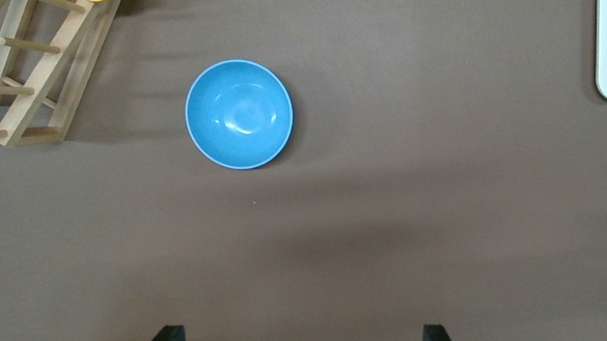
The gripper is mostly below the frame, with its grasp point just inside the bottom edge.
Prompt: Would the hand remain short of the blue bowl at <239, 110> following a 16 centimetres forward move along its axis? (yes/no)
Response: Yes.

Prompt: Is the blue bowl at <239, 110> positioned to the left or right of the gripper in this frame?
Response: Left.

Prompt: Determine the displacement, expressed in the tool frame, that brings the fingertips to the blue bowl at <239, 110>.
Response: 11.2 centimetres left, then 12.4 centimetres up, then 38.1 centimetres forward.

